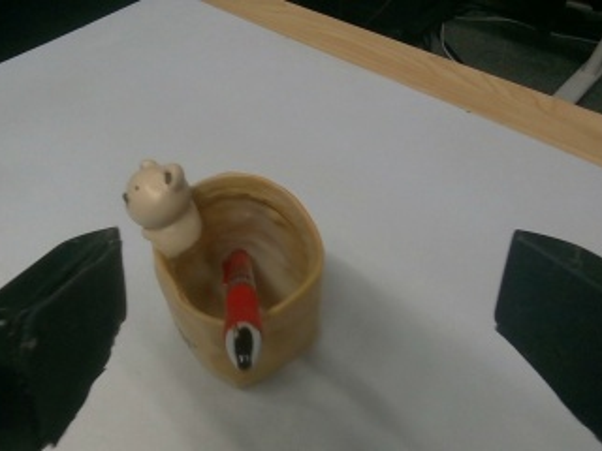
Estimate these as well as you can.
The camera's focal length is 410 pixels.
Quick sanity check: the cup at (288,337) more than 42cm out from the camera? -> No
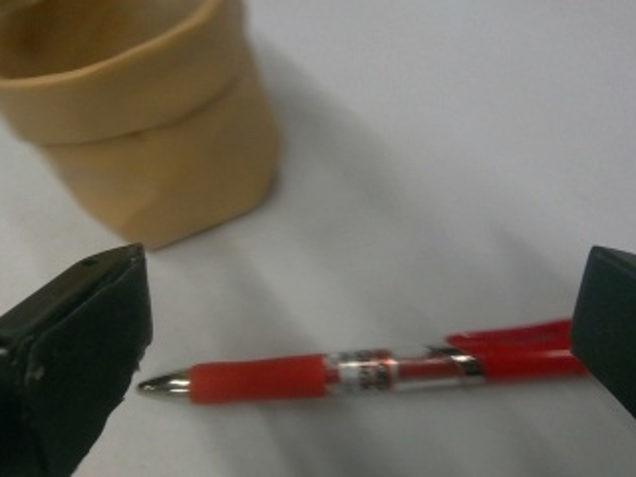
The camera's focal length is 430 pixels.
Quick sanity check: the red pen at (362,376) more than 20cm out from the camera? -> No
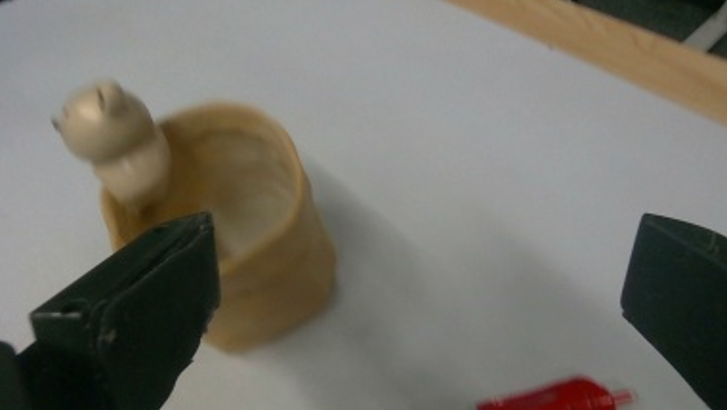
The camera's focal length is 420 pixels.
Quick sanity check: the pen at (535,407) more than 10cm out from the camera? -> Yes
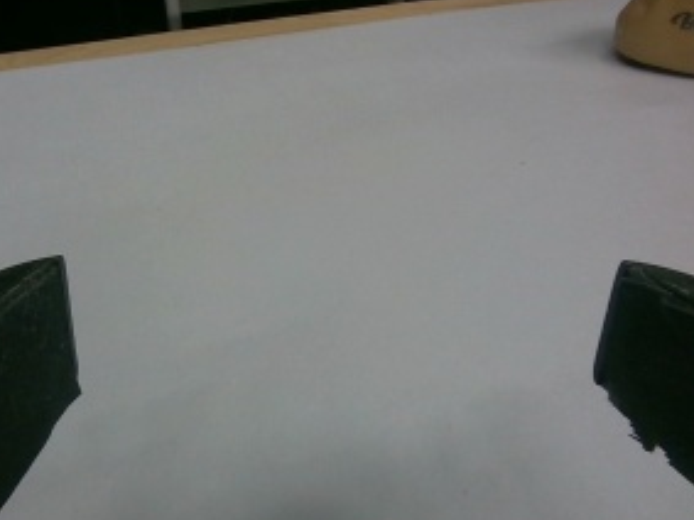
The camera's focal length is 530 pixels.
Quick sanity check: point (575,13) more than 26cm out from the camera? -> Yes
